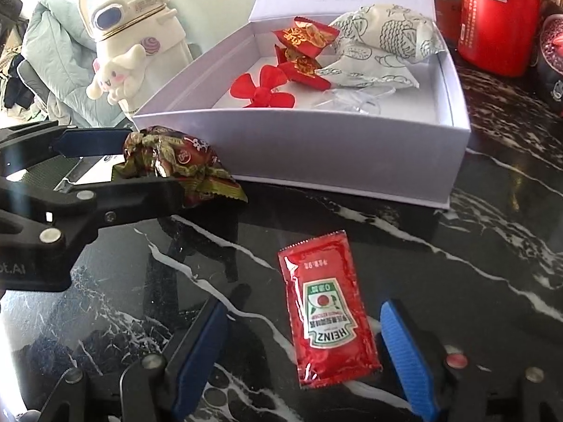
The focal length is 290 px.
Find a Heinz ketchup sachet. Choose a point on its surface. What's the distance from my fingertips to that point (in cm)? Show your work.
Where the fingertips would meet: at (305, 307), depth ≈ 12.9 cm
Heinz ketchup sachet: at (329, 311), depth ≈ 13.1 cm
Ahead = object depth − fingertip depth = 13.1 − 12.9 = 0.2 cm
Right of the fingertips ≈ 1.1 cm
Down from the fingertips ≈ 0.3 cm
Distance = √(ahead² + right² + down²) = √(0.2² + 1.1² + 0.3²) = 1.2 cm
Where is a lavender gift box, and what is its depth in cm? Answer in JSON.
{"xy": [353, 151], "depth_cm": 15.2}
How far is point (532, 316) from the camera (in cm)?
11.6
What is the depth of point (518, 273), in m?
0.132
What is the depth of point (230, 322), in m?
0.143
